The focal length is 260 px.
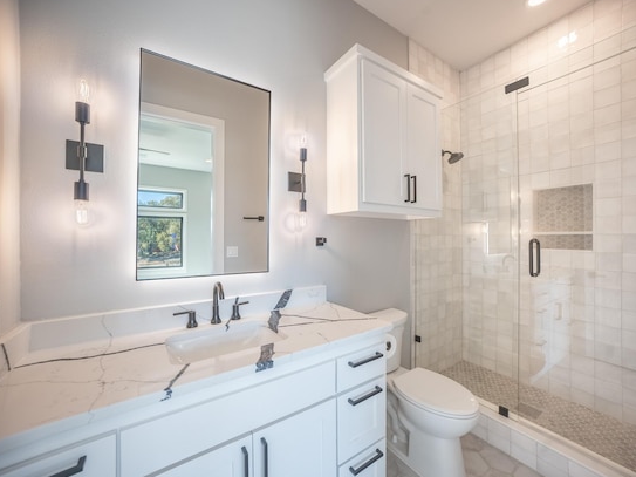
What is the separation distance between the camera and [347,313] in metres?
1.38

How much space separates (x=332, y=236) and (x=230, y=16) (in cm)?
129

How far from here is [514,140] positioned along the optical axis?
2.18 m

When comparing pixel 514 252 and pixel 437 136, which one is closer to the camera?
pixel 437 136

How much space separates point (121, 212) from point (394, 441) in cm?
193

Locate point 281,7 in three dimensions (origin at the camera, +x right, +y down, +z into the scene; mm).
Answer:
(-207, -1329, 1531)

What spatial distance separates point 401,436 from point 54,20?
8.44ft

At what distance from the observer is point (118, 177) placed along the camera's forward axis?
3.63 feet

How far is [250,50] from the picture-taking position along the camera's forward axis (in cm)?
143

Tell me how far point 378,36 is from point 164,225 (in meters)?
2.02

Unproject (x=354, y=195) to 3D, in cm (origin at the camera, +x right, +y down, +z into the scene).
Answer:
(20, -24, 146)

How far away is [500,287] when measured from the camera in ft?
7.45

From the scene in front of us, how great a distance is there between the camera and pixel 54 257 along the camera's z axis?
991mm

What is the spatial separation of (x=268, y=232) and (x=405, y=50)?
193 cm

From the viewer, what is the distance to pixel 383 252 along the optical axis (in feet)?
6.39

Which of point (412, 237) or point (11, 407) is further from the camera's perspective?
point (412, 237)

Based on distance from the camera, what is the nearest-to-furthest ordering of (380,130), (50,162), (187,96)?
1. (50,162)
2. (187,96)
3. (380,130)

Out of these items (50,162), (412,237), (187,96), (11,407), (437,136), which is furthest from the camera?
(412,237)

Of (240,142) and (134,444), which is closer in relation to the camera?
(134,444)

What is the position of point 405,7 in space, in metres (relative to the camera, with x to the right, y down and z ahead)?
(0.63, -1.65, 1.88)

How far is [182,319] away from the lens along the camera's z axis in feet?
3.87

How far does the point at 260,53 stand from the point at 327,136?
57cm

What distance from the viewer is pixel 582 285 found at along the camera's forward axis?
6.28 feet
